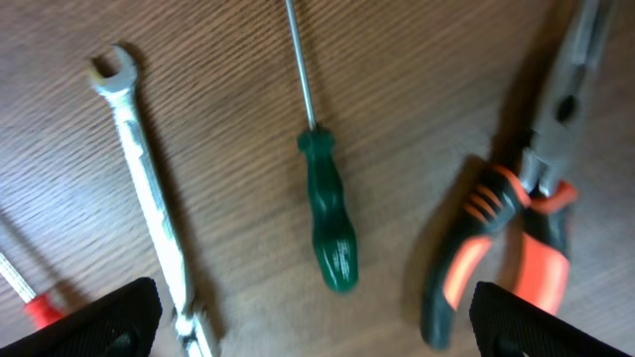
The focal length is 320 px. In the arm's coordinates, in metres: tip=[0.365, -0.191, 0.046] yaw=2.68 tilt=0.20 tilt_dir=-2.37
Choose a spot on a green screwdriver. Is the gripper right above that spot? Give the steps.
Green screwdriver: pixel (333, 233)
Going straight down, the gripper lands at: (307, 232)
Error right in the image ≈ 0.010 m
Error up in the image ≈ 0.002 m
Image right, in the arm's axes = (cos(yaw), sin(yaw)) = (cos(2.68), sin(2.68)) = (-0.895, 0.445)
Image up, in the arm's axes = (-sin(yaw), cos(yaw)) = (-0.445, -0.895)
Move = error right × image right + error up × image up = 0.010 × (-0.895, 0.445) + 0.002 × (-0.445, -0.895) = (-0.010, 0.003) m
New position = tip + move = (0.365, -0.191) + (-0.010, 0.003) = (0.355, -0.188) m
Length of the move = √((-0.010)² + 0.003²) = 0.010 m
Lined up (within 0.02 m)? 0.010 < 0.02, so yes
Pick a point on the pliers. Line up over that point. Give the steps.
Pliers: pixel (528, 192)
Going straight down, the gripper lands at: (307, 232)
Error right in the image ≈ 0.095 m
Error up in the image ≈ 0.017 m
Image right, in the arm's axes = (cos(yaw), sin(yaw)) = (cos(2.68), sin(2.68)) = (-0.895, 0.445)
Image up, in the arm's axes = (-sin(yaw), cos(yaw)) = (-0.445, -0.895)
Move = error right × image right + error up × image up = 0.095 × (-0.895, 0.445) + 0.017 × (-0.445, -0.895) = (-0.093, 0.027) m
New position = tip + move = (0.365, -0.191) + (-0.093, 0.027) = (0.272, -0.164) m
Length of the move = √((-0.093)² + 0.027²) = 0.097 m
Lined up to begin with (within 0.02 m)? 0.097 ≥ 0.02, so no
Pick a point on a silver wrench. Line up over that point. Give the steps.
Silver wrench: pixel (115, 87)
Going straight down, the gripper lands at: (307, 232)
Error right in the image ≈ -0.078 m
Error up in the image ≈ 0.061 m
Image right, in the arm's axes = (cos(yaw), sin(yaw)) = (cos(2.68), sin(2.68)) = (-0.895, 0.445)
Image up, in the arm's axes = (-sin(yaw), cos(yaw)) = (-0.445, -0.895)
Move = error right × image right + error up × image up = -0.078 × (-0.895, 0.445) + 0.061 × (-0.445, -0.895) = (0.043, -0.089) m
New position = tip + move = (0.365, -0.191) + (0.043, -0.089) = (0.408, -0.280) m
Length of the move = √(0.043² + (-0.089)²) = 0.099 m
Lined up to begin with (within 0.02 m)? 0.099 ≥ 0.02, so no
